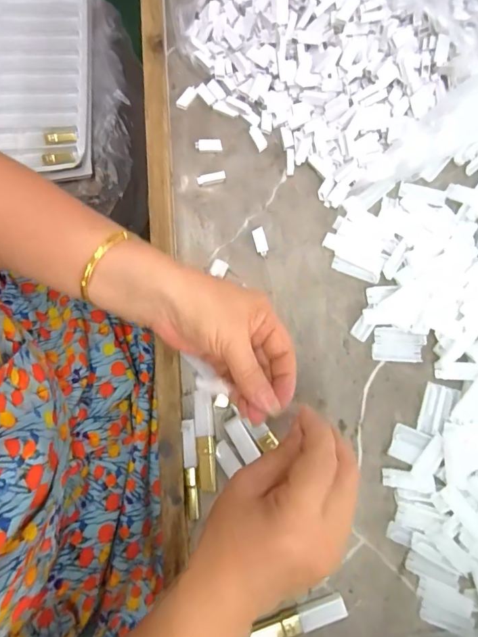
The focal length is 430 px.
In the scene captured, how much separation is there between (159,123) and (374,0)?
0.210 meters

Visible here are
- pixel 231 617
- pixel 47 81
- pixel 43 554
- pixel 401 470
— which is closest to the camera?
pixel 231 617

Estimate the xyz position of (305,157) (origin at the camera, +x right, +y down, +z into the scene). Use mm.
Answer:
(61, -152, 384)

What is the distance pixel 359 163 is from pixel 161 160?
176 mm

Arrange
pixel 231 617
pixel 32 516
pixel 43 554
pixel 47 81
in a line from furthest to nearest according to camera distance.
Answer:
1. pixel 47 81
2. pixel 43 554
3. pixel 32 516
4. pixel 231 617

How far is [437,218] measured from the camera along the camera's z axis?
38.3 centimetres

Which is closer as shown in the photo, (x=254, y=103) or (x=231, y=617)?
(x=231, y=617)

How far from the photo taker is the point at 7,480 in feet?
0.833

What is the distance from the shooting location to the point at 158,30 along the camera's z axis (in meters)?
0.376

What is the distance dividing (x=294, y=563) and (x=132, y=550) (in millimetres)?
225

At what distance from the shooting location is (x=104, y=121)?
22.61 inches

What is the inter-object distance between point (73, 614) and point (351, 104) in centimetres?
49.2

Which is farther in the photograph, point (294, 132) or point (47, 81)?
point (47, 81)

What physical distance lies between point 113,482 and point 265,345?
0.678 ft

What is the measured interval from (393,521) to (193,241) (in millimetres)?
282

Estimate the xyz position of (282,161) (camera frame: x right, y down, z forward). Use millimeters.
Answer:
(41, -151, 392)

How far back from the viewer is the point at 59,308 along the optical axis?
41.2cm

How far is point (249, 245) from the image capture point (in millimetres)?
387

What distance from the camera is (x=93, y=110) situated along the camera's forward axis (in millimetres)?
579

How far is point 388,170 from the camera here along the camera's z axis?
36.8 cm

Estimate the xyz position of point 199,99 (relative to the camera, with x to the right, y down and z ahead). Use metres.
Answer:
(-0.038, -0.214, 0.391)

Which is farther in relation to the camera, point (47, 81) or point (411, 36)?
point (47, 81)

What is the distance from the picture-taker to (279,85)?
37.9cm
